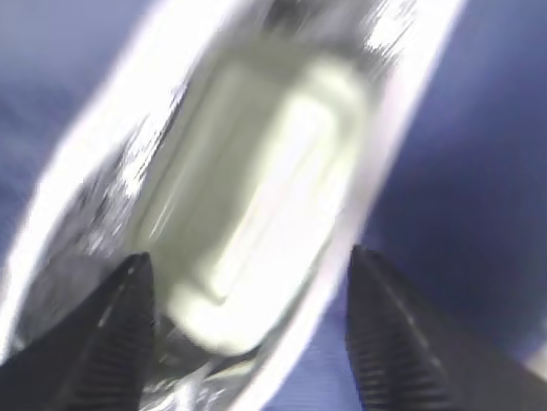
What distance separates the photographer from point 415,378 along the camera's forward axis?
80mm

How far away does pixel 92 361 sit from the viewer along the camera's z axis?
0.08 m

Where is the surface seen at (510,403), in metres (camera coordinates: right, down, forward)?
(0.029, 0.024, 0.067)

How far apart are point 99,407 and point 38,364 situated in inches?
0.50

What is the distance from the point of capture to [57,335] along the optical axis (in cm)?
8.3

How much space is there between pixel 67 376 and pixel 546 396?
63mm

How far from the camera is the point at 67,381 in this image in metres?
0.07

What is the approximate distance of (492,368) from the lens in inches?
3.00

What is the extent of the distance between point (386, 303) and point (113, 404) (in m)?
0.05

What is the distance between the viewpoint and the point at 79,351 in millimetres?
78

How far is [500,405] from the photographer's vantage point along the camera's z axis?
0.218 ft

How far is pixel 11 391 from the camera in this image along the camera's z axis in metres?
0.07

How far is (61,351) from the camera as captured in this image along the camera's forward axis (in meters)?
0.08

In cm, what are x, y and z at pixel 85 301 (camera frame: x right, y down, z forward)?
(-3.4, 1.7, 9.4)

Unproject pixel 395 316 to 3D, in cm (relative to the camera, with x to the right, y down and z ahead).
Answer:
(2.1, 1.9, 9.1)
